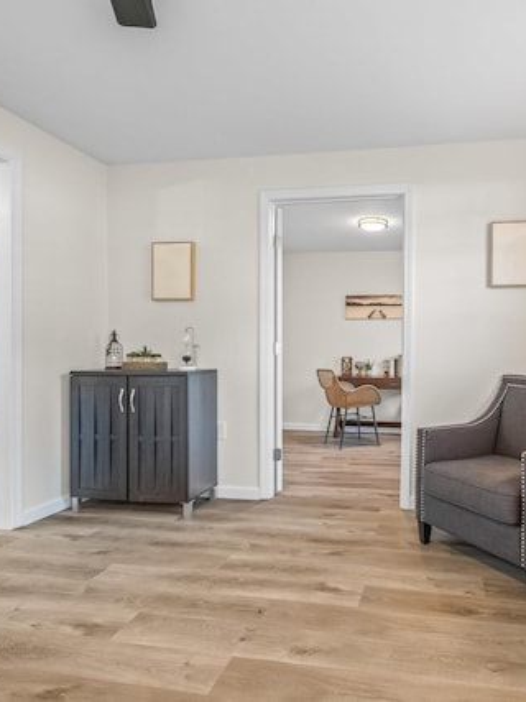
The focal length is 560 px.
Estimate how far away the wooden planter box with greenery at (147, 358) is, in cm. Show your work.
Endpoints: (122, 362), (167, 363)
True span: about 29.6 cm
Apparent span = sqrt((167 - 122)^2 + (363 - 362)^2) = 45 px
Depth = focal length * true span / apparent span = 560 * 29.6 / 45 = 368.4 cm
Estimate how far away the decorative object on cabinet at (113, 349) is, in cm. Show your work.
Endpoints: (114, 329), (114, 369)
True span: about 27.1 cm
Apparent span = 369 - 329 = 40 px
Depth = focal length * true span / apparent span = 560 * 27.1 / 40 = 379.4 cm
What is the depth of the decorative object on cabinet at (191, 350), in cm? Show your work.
Endpoints: (191, 326), (189, 367)
True span: about 28.4 cm
Apparent span = sqrt((191 - 189)^2 + (367 - 326)^2) = 41 px
Depth = focal length * true span / apparent span = 560 * 28.4 / 41 = 387.9 cm
